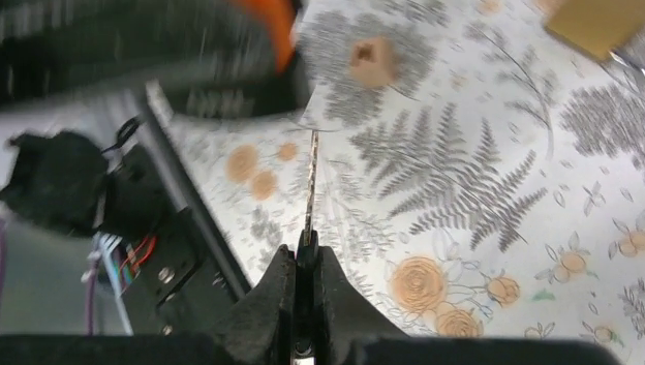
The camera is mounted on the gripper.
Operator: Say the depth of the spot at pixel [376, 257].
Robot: Looks like 33.8 centimetres.
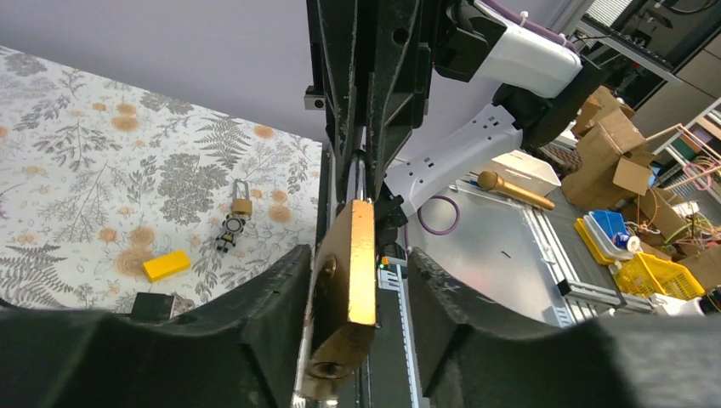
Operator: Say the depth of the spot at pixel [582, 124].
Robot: Looks like 342.6 centimetres.
